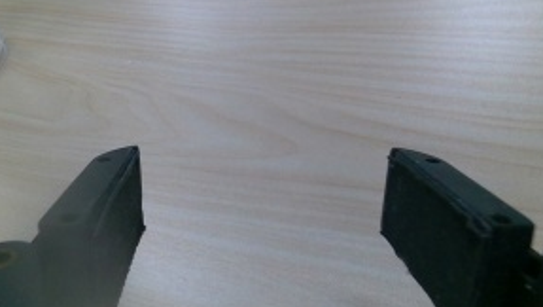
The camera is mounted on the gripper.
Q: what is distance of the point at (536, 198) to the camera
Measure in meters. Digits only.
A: 0.157
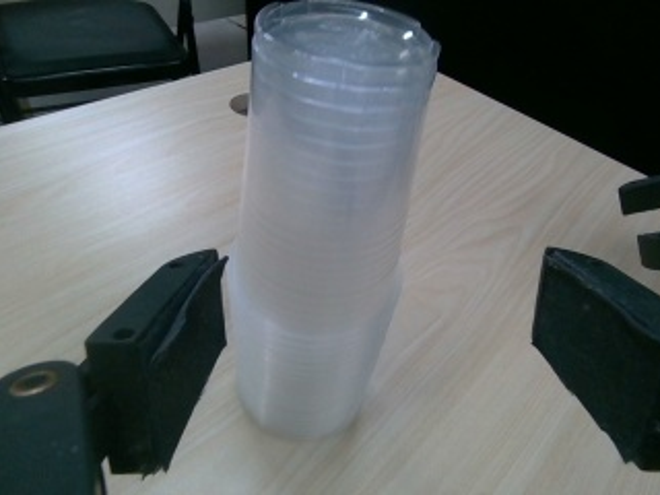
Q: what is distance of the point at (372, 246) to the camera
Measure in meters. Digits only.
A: 0.152
